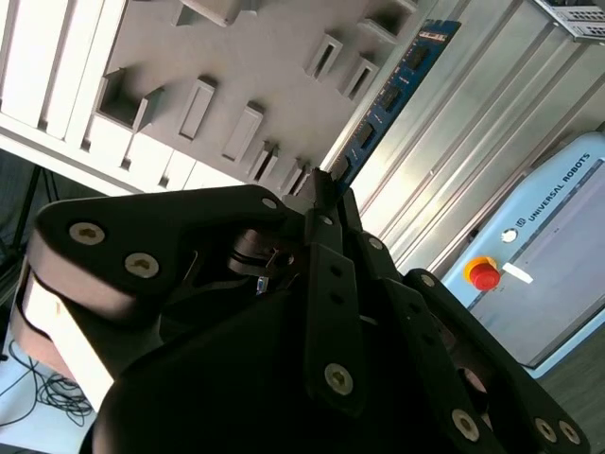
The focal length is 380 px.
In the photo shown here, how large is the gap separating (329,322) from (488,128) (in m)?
0.359

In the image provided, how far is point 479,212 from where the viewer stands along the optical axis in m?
0.414

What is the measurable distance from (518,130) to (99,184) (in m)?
0.426

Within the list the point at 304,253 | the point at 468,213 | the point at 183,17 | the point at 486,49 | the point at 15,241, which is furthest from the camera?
the point at 15,241

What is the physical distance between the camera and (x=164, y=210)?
0.300ft

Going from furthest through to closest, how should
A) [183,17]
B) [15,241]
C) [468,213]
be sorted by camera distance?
[15,241]
[468,213]
[183,17]

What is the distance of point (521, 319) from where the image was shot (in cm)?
46.2

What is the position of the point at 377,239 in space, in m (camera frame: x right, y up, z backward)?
(0.028, -0.006, -0.136)

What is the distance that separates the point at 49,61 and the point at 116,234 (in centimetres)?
33.4

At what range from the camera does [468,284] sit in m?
0.421

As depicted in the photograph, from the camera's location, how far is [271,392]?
0.217ft

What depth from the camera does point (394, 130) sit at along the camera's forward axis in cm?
36.5

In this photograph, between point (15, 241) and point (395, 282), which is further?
point (15, 241)

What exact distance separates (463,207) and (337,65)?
0.681 ft

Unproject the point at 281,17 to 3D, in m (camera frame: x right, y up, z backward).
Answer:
(-0.016, 0.170, -0.307)

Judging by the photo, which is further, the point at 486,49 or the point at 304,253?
the point at 486,49

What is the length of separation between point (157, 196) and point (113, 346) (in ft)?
0.130

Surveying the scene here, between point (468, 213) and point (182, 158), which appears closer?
point (182, 158)

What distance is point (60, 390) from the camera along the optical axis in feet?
5.192

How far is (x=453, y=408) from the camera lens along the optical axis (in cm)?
7.1

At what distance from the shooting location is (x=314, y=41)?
31.6cm

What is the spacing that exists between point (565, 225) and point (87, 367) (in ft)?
1.501

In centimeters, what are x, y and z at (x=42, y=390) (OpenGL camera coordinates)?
(-110.4, -70.7, -157.7)
